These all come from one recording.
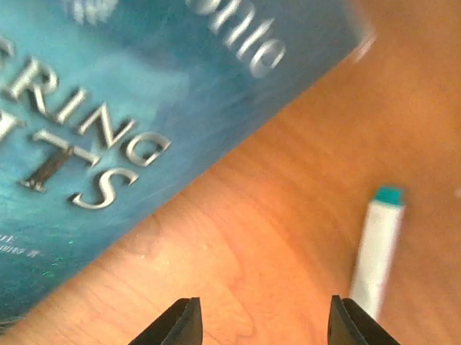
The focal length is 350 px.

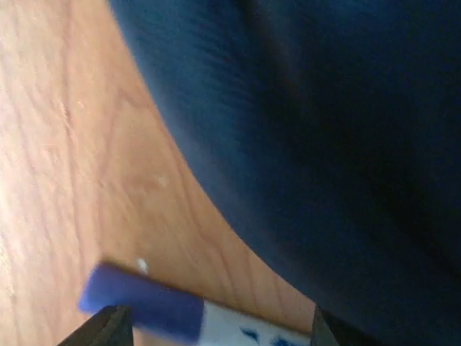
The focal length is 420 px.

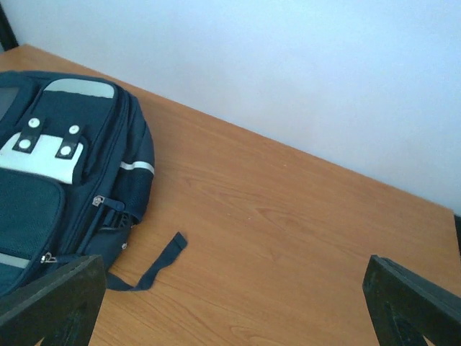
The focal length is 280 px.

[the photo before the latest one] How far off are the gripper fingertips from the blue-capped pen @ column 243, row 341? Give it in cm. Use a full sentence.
The gap between the jaw tips and the blue-capped pen @ column 243, row 341 is about 1.8 centimetres.

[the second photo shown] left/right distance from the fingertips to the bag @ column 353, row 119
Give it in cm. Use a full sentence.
For the fingers to line up with the bag @ column 353, row 119, the hand should shift 3.1 centimetres right.

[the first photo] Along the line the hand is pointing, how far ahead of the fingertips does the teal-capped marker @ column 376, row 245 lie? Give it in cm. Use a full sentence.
Along the tool axis, the teal-capped marker @ column 376, row 245 sits beyond the tool tip by 5.2 centimetres.

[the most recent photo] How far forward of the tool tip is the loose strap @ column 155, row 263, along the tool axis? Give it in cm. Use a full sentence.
Ignoring sideways offset, the loose strap @ column 155, row 263 is ahead of the fingertips along the tool axis by 23.3 centimetres.

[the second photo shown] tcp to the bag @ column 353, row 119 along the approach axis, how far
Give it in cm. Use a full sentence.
The approach-axis offset between the TCP and the bag @ column 353, row 119 is 2.4 centimetres.

